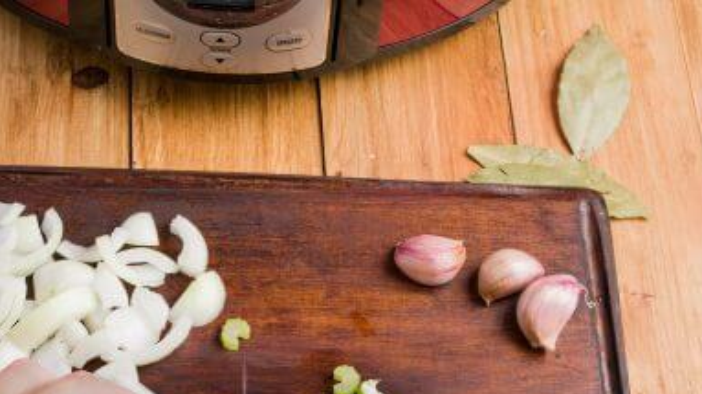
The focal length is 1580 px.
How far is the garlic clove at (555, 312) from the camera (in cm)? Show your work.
Edges: (572, 275), (532, 347)
True size ≈ 3.4 cm
Size in pixels = √((572 - 532)² + (347 - 275)²) = 82 px
Distance from the camera = focal length · true size / size in pixels = 1580 · 3.4 / 82 = 65.5 cm
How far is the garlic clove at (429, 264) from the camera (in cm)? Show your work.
Edges: (392, 259), (466, 259)
True size ≈ 3.1 cm
Size in pixels = 466 - 392 = 74 px
Distance from the camera = focal length · true size / size in pixels = 1580 · 3.1 / 74 = 66.2 cm
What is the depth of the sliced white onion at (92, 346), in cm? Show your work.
Edges: (70, 355), (118, 342)
True size ≈ 2.0 cm
Size in pixels = √((118 - 70)² + (355 - 342)²) = 50 px
Distance from the camera = focal length · true size / size in pixels = 1580 · 2.0 / 50 = 63.2 cm
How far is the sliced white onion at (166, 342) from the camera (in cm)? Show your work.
Edges: (141, 366), (189, 319)
True size ≈ 2.8 cm
Size in pixels = √((189 - 141)² + (366 - 319)²) = 67 px
Distance from the camera = focal length · true size / size in pixels = 1580 · 2.8 / 67 = 66.0 cm
